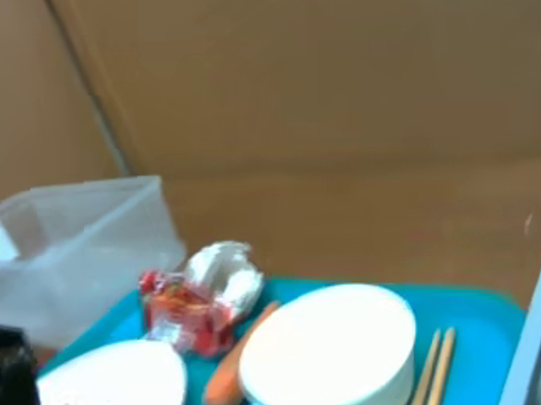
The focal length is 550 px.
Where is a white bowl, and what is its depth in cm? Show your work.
Pixel: (325, 363)
Endpoints: (240, 365), (412, 365)
Span in pixels = 412 - 240 = 172 px
Actual span ≈ 11.4 cm
Distance = focal length * actual span / span in pixels = 550 * 11.4 / 172 = 36.5 cm
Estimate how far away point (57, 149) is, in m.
1.046
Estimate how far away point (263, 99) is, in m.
0.802
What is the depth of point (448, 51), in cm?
61.7
